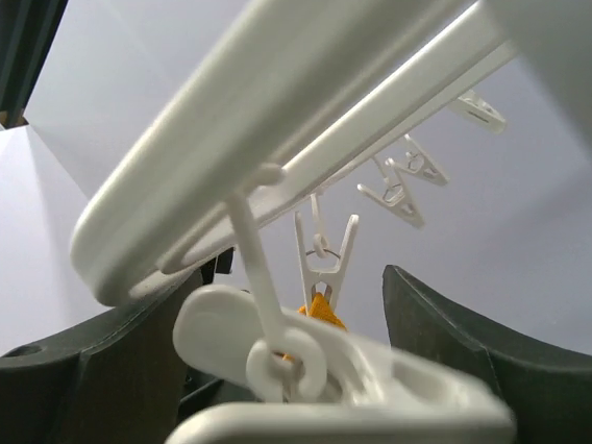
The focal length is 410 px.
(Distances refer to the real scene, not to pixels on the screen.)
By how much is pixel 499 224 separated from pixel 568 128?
0.131 meters

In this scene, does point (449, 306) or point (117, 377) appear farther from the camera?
point (449, 306)

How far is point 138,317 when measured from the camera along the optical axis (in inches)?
3.71

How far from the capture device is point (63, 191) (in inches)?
34.54

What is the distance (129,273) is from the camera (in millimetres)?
85

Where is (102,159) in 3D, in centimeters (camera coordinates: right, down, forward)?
(-39.8, -12.8, 83.8)

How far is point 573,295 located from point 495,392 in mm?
526

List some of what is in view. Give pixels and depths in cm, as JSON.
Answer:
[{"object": "white clip", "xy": [316, 380], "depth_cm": 8.1}]

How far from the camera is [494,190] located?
493 millimetres

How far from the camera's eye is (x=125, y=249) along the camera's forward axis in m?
0.079

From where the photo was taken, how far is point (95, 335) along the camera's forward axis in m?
0.083

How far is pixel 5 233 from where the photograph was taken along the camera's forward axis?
76.5 cm

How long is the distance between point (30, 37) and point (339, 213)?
2.914m

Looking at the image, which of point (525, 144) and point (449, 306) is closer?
point (449, 306)

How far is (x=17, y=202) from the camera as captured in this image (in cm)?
80.5

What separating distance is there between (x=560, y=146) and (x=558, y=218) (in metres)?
0.084

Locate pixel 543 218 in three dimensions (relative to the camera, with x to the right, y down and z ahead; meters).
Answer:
(0.291, -0.004, 0.478)

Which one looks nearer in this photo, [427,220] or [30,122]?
[427,220]
